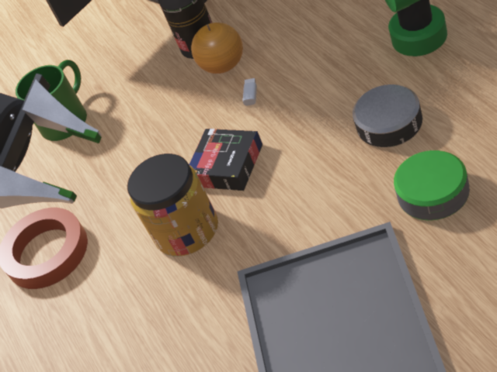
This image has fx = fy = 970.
Prompt: Q: distance between the can seen at (432, 185) and the jar seen at (172, 204)? Answer in feet.
Response: 1.0 ft

Prompt: Q: distance between the box seen at (226, 158) and point (255, 79)? Answer in feet.
Response: 0.5 ft

Prompt: Q: distance between point (446, 192) and point (185, 124)? Answer in feet.
Response: 1.4 ft

